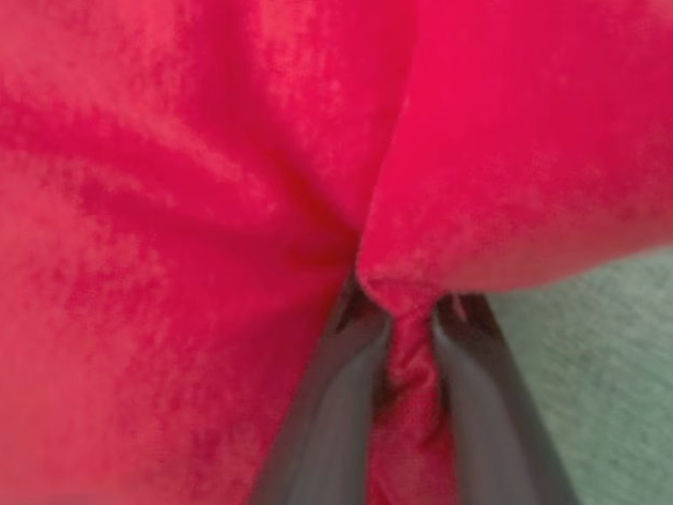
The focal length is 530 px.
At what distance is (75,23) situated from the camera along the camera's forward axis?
99 mm

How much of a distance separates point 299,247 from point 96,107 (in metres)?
0.046

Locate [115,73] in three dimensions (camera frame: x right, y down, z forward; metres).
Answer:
(-0.040, -0.033, 0.099)

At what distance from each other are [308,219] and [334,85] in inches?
0.96

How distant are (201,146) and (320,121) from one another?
0.075 feet

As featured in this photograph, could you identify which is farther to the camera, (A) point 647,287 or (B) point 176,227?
(B) point 176,227

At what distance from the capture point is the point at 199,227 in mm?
101

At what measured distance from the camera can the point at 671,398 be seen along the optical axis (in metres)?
0.085

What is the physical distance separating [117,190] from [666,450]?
11.2cm

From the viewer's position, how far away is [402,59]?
0.085 meters

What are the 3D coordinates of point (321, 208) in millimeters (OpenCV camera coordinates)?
(-3, -8, 96)

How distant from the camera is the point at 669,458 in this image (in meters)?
0.089

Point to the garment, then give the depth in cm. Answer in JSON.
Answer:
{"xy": [94, 110], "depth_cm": 10.2}

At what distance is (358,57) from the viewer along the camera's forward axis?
0.087 meters

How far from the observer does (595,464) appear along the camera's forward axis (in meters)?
0.093

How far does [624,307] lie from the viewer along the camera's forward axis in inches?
3.28
